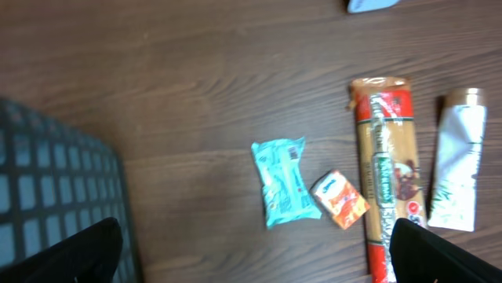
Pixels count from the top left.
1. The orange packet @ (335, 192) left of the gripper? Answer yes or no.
no
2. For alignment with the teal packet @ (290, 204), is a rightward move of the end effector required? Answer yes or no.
yes
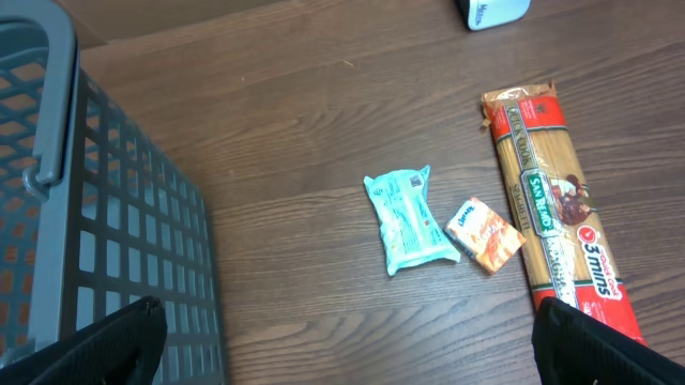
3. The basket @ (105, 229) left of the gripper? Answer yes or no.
yes
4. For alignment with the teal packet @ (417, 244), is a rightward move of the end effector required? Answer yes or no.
yes
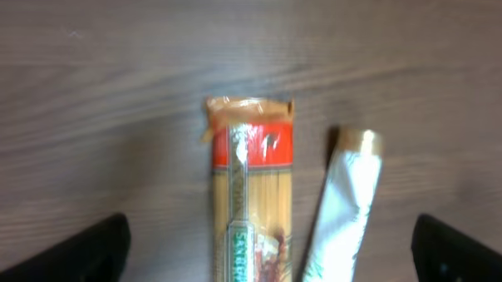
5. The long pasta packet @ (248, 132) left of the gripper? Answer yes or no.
yes
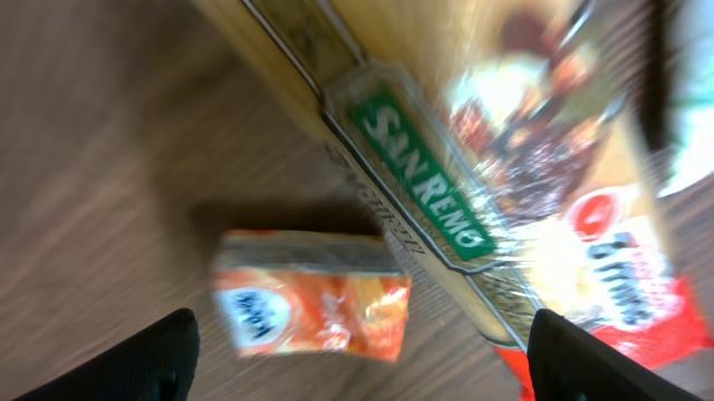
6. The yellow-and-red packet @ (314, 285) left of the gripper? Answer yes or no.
yes
